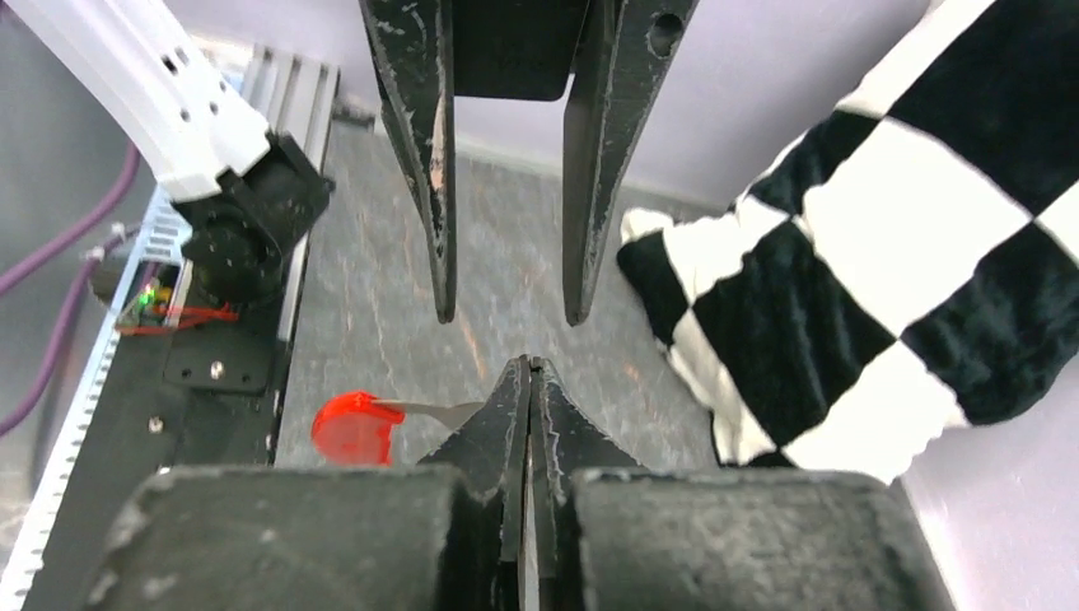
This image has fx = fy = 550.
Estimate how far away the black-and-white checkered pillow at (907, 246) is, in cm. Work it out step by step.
Actual size ~ 33.8 cm
Endpoints: (835, 109), (999, 420)
Size in the image = sqrt((999 - 835)**2 + (420 - 109)**2) = 352 px
Depth = focal length * actual size / size in the image = 550 * 33.8 / 352 = 52.8 cm
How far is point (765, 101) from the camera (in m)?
0.72
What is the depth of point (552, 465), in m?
0.08
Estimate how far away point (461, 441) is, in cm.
9.0
